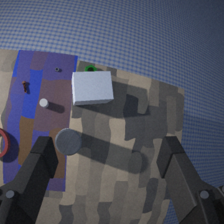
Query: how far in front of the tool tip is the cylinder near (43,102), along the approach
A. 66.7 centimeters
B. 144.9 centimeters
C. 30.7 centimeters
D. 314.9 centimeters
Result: C
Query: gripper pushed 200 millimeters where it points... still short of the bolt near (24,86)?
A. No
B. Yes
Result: B
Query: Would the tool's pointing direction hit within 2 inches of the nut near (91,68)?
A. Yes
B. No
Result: B
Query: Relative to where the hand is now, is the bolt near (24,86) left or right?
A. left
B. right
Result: A
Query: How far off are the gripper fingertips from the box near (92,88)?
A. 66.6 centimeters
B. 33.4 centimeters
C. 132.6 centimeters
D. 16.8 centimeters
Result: B
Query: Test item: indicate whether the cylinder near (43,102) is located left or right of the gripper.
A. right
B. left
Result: B
